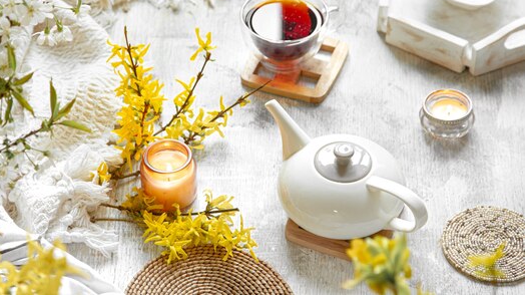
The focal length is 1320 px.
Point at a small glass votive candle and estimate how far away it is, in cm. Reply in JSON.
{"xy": [169, 174], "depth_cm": 166.0}
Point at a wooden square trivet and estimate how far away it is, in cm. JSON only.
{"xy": [306, 70], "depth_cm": 188.5}
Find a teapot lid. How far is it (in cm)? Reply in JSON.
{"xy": [343, 162], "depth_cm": 159.3}
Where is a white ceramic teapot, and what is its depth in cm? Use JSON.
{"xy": [342, 185], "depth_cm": 159.1}
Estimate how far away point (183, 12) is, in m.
2.01
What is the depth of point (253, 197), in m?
1.74
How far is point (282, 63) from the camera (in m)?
1.86
